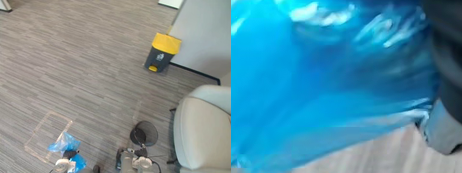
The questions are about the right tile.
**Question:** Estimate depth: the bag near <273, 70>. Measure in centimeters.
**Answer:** 8.1

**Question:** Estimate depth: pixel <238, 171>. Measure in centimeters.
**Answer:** 51.8

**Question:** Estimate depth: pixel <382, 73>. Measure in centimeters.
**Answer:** 7.5

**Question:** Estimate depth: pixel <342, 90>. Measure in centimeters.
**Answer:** 8.2

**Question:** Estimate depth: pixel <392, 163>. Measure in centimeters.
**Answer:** 59.8

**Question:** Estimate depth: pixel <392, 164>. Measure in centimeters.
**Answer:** 59.7

